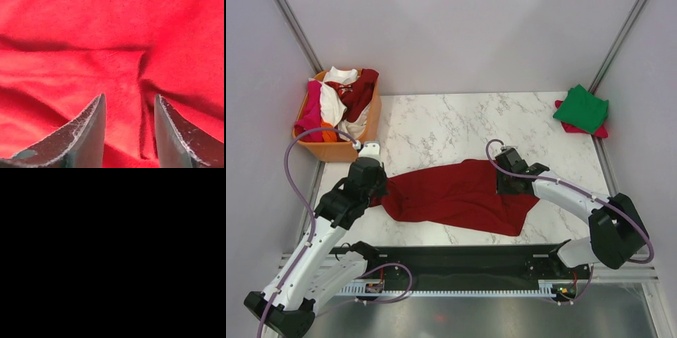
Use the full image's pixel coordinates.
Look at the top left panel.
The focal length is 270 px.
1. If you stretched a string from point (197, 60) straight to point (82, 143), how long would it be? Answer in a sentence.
As the crow flies, point (197, 60) to point (82, 143) is 12.2 centimetres.
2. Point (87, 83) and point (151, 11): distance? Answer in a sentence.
The 3D distance between point (87, 83) and point (151, 11) comes to 7.2 centimetres.
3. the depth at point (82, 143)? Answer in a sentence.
The estimated depth of point (82, 143) from the camera is 8.7 centimetres.
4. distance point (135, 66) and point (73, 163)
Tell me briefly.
Straight-line distance, point (135, 66) to point (73, 163): 12.5 centimetres.
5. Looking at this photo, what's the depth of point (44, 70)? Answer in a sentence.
The distance between the lens and point (44, 70) is 20.9 centimetres.
